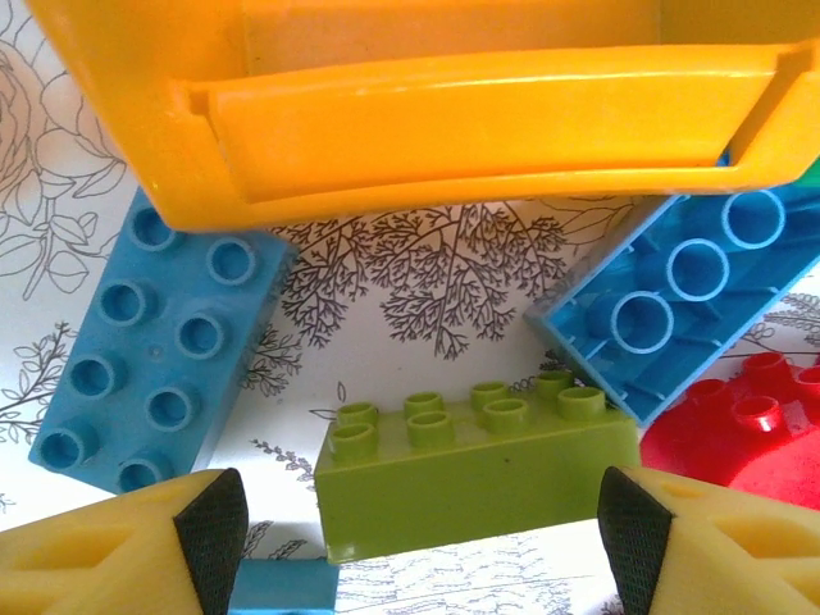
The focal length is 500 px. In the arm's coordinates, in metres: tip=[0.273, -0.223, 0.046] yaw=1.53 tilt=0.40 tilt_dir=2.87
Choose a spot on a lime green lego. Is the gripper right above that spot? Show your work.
Lime green lego: at (437, 473)
Spot straight below the gripper: (422, 486)
Error right in the picture ~ 0.002 m
Error up in the picture ~ 0.003 m
Picture right, in the arm's axes = (cos(yaw), sin(yaw)) = (cos(1.53), sin(1.53)) = (0.041, 0.999)
Picture up, in the arm's axes = (-sin(yaw), cos(yaw)) = (-0.999, 0.041)
Move = error right * picture right + error up * picture up = 0.002 * (0.041, 0.999) + 0.003 * (-0.999, 0.041) = (-0.003, 0.002) m
Goal = tip + move = (0.273, -0.223) + (-0.003, 0.002) = (0.270, -0.221) m
Distance to move = sqrt((-0.003)**2 + 0.002**2) = 0.004 m
Lined up (within 0.02 m)? 0.004 < 0.02, so yes
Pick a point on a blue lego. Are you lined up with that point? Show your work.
Blue lego: at (693, 268)
Spot straight below the gripper: (422, 486)
Error right in the picture ~ 0.062 m
Error up in the picture ~ 0.042 m
Picture right, in the arm's axes = (cos(yaw), sin(yaw)) = (cos(1.53), sin(1.53)) = (0.041, 0.999)
Picture up, in the arm's axes = (-sin(yaw), cos(yaw)) = (-0.999, 0.041)
Move = error right * picture right + error up * picture up = 0.062 * (0.041, 0.999) + 0.042 * (-0.999, 0.041) = (-0.039, 0.064) m
Goal = tip + move = (0.273, -0.223) + (-0.039, 0.064) = (0.234, -0.159) m
Distance to move = sqrt((-0.039)**2 + 0.064**2) = 0.075 m
Lined up (within 0.02 m)? 0.075 >= 0.02, so no
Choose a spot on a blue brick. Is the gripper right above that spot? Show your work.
Blue brick: at (272, 586)
Spot straight below the gripper: (422, 486)
Error right in the picture ~ -0.035 m
Error up in the picture ~ -0.031 m
Picture right, in the arm's axes = (cos(yaw), sin(yaw)) = (cos(1.53), sin(1.53)) = (0.041, 0.999)
Picture up, in the arm's axes = (-sin(yaw), cos(yaw)) = (-0.999, 0.041)
Move = error right * picture right + error up * picture up = -0.035 * (0.041, 0.999) + (-0.031) * (-0.999, 0.041) = (0.030, -0.036) m
Goal = tip + move = (0.273, -0.223) + (0.030, -0.036) = (0.303, -0.259) m
Distance to move = sqrt(0.030**2 + (-0.036)**2) = 0.047 m
Lined up (within 0.02 m)? 0.047 >= 0.02, so no
